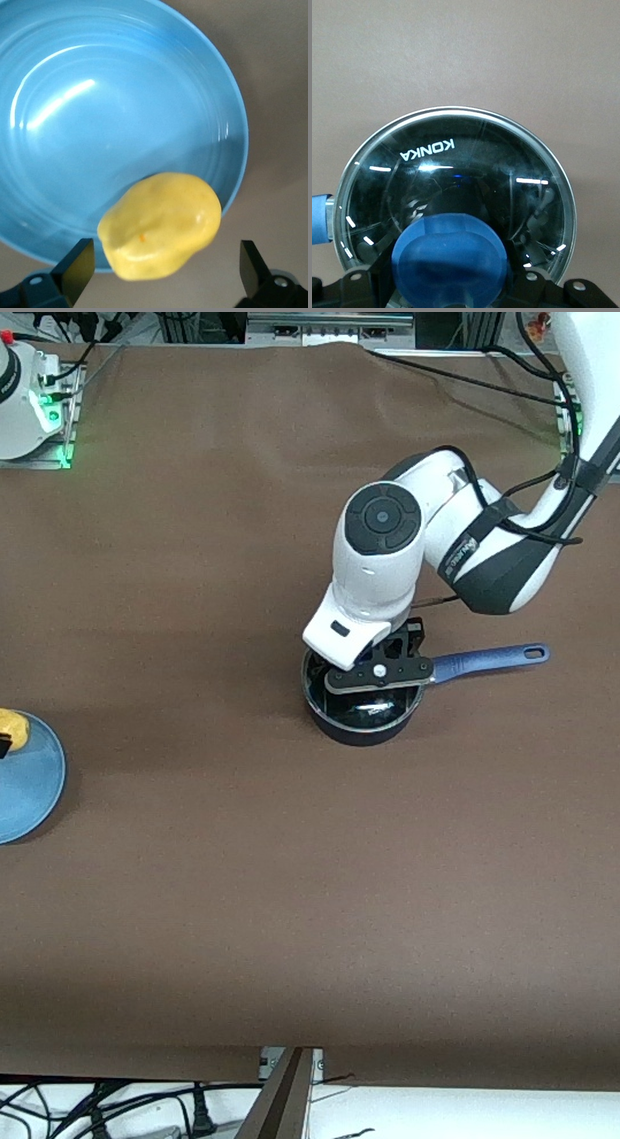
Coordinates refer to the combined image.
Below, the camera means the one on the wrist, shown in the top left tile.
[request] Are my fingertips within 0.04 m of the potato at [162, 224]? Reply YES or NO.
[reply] YES
